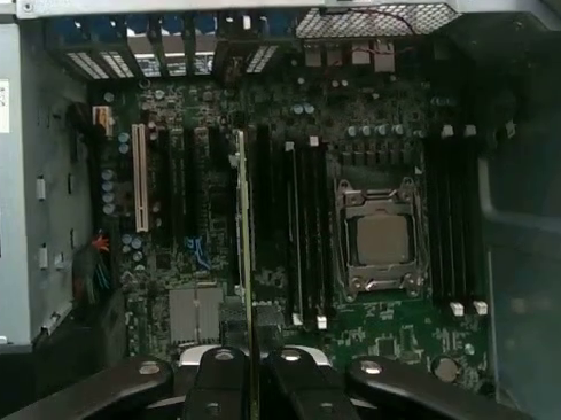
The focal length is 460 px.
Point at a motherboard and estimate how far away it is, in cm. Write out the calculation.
Location: (365, 259)
Opposite edges: (102, 228), (471, 219)
Apparent span = sqrt((471 - 102)^2 + (228 - 219)^2) = 369 px
True span ≈ 31.2 cm
Depth = focal length * true span / apparent span = 460 * 31.2 / 369 = 38.9 cm
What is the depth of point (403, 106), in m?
0.392
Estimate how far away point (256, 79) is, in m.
0.386
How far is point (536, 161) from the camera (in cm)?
32.9
